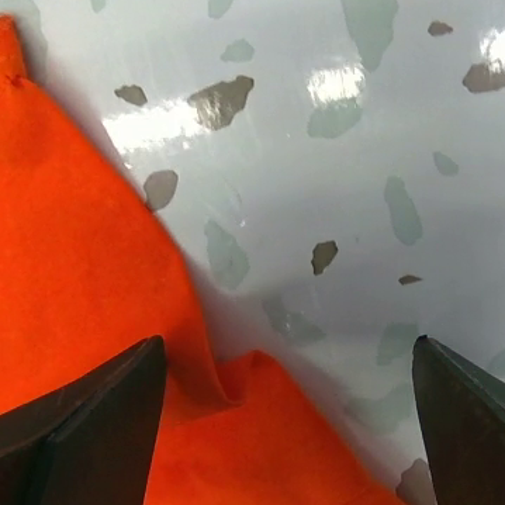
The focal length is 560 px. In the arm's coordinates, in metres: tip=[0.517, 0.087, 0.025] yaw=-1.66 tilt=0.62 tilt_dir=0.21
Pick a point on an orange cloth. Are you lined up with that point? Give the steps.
Orange cloth: at (2, 262)
Spot straight below the gripper: (294, 340)
Offset right in the image ≈ -0.090 m
Offset up in the image ≈ 0.019 m
Image right, in the arm's axes = (cos(yaw), sin(yaw)) = (cos(-1.66), sin(-1.66)) = (-0.089, -0.996)
Image up, in the arm's axes = (-sin(yaw), cos(yaw)) = (0.996, -0.089)
Move = offset right × image right + offset up × image up = -0.090 × (-0.089, -0.996) + 0.019 × (0.996, -0.089) = (0.027, 0.088) m
Target = tip + move = (0.517, 0.087) + (0.027, 0.088) = (0.544, 0.175) m
Length of the move = √(0.027² + 0.088²) = 0.092 m
Lined up (within 0.02 m)? 0.092 ≥ 0.02, so no
